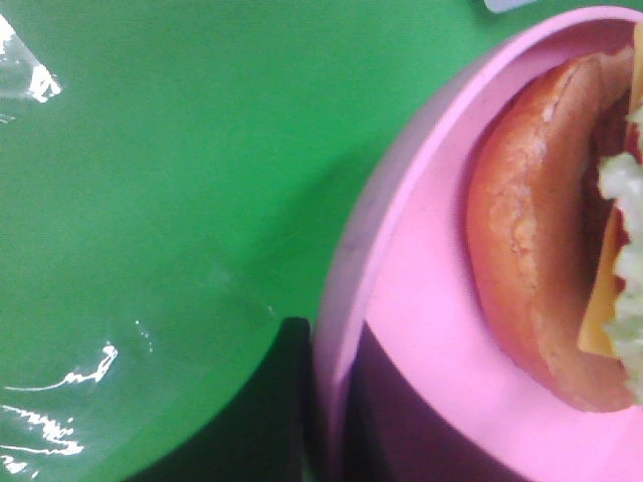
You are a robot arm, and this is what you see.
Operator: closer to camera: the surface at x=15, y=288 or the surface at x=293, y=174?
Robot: The surface at x=15, y=288.
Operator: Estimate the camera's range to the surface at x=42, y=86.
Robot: About 0.209 m.
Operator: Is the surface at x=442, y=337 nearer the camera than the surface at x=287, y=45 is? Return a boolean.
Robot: True
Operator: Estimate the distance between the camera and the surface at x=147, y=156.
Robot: About 0.229 m.
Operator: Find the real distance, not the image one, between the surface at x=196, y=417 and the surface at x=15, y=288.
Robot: About 0.099 m.
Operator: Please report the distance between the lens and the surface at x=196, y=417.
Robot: About 0.243 m.
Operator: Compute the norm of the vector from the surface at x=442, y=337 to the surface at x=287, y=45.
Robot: About 0.175 m.
